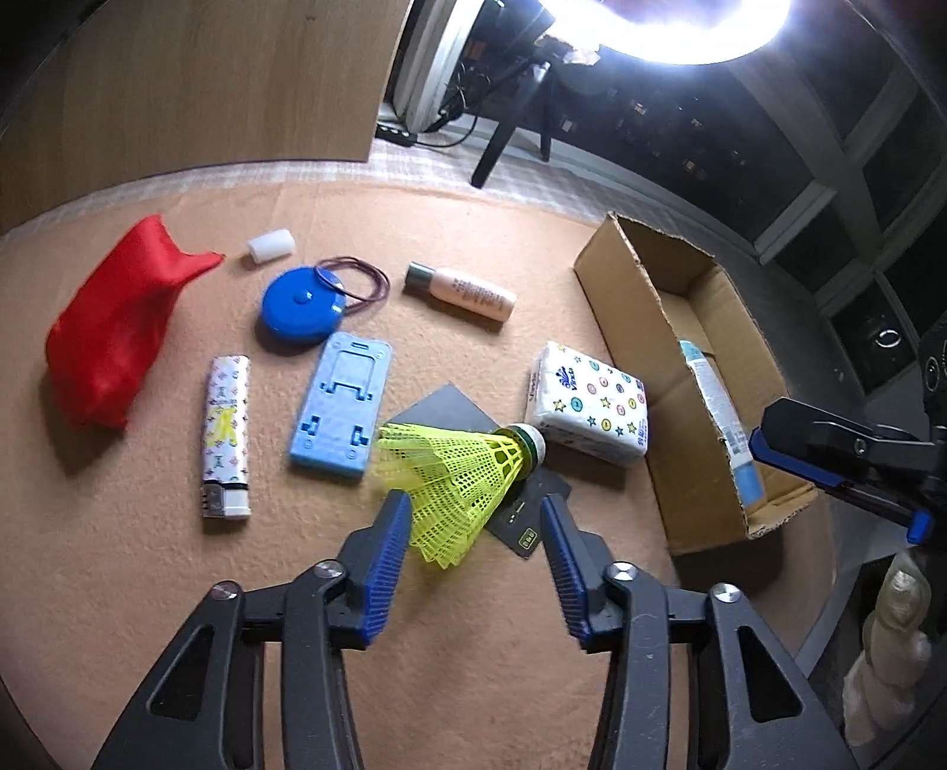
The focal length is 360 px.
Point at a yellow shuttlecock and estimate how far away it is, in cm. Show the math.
Pixel: (461, 468)
Endpoints: (445, 569), (453, 430)
Span in pixels = √((453 - 445)² + (569 - 430)²) = 139 px
Actual span ≈ 5.8 cm
Depth = focal length · actual span / span in pixels = 360 · 5.8 / 139 = 15.0 cm
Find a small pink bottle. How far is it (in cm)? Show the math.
Pixel: (467, 290)
Endpoints: (406, 274), (513, 308)
Span in pixels = √((513 - 406)² + (308 - 274)²) = 112 px
Actual span ≈ 7.1 cm
Depth = focal length · actual span / span in pixels = 360 · 7.1 / 112 = 22.8 cm
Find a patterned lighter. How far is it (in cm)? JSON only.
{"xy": [224, 426], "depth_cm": 14.0}
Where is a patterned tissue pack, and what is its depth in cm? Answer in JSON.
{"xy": [592, 402], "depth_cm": 19.6}
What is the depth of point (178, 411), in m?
0.142
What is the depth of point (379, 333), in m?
0.204
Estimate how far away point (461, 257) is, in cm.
25.7
